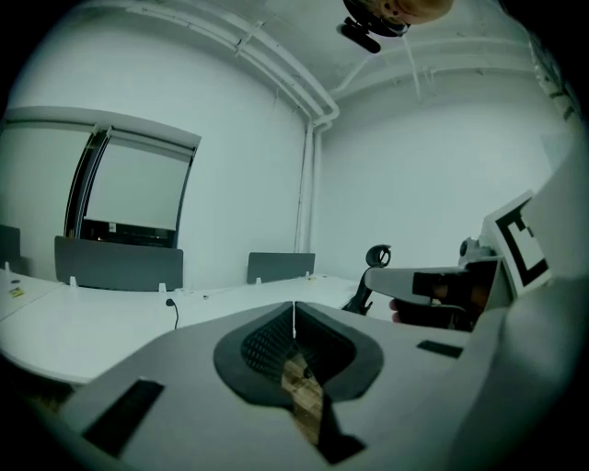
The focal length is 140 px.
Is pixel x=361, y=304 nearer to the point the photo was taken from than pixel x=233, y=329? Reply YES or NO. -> NO
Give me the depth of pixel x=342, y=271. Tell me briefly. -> Pixel x=342, y=271 sits about 1.49m away.
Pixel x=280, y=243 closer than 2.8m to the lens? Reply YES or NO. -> YES
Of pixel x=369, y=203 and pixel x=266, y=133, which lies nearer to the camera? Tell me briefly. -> Pixel x=266, y=133 is closest.
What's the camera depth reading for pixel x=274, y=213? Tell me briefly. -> 1.29m.
